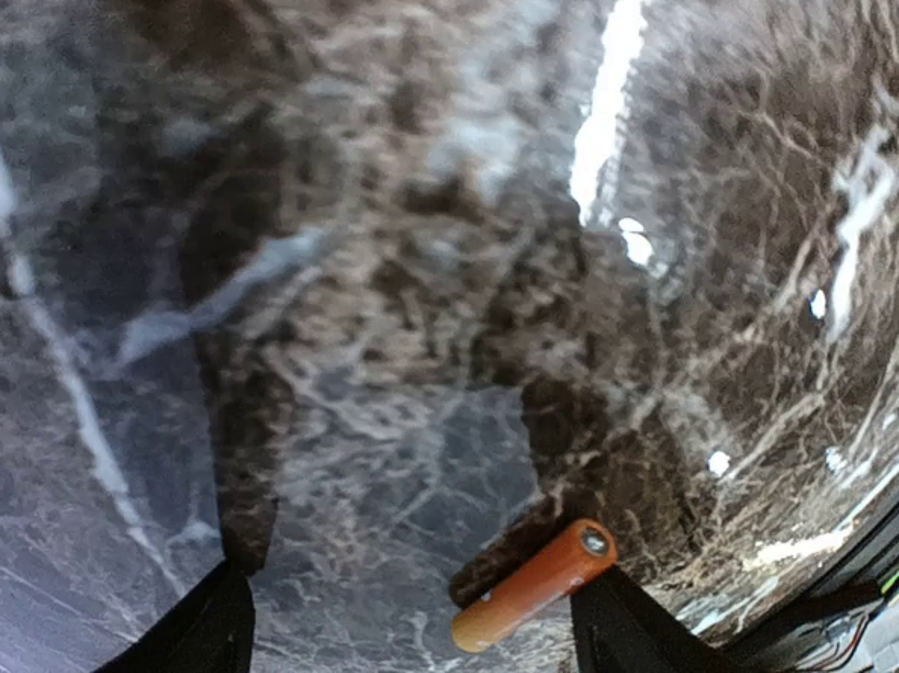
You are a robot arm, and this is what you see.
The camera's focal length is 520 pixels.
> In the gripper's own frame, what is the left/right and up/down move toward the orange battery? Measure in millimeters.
Right 28 mm / up 17 mm.
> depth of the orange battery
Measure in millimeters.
79 mm.
